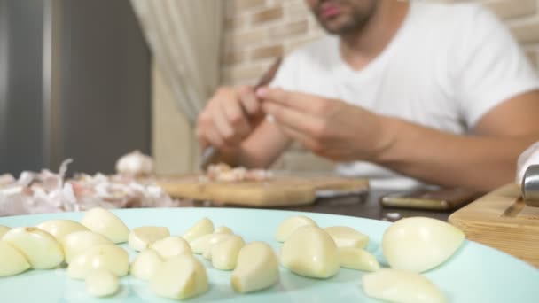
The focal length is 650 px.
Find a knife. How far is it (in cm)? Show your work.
Position in the image: (213, 150)
Endpoints: (200, 168), (281, 58)
Size in pixels = √((281 - 200)² + (168 - 58)²) = 137 px
True size ≈ 20.0 cm
Depth = focal length · true size / size in pixels = 650 · 20.0 / 137 = 94.9 cm
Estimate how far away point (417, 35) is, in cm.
100.2
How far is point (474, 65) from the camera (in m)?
0.917
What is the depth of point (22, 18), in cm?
125.5
